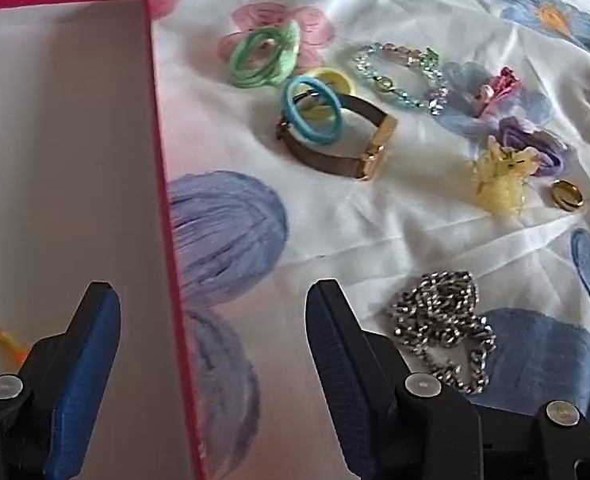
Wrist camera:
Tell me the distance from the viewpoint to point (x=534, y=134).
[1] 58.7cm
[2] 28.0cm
2
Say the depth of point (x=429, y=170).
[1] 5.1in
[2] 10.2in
2
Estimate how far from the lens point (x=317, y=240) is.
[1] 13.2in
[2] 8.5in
2
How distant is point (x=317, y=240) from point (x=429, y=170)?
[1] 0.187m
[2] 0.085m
2
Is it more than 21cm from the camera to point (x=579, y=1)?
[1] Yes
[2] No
1
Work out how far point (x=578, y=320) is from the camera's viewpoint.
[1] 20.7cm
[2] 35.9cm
1
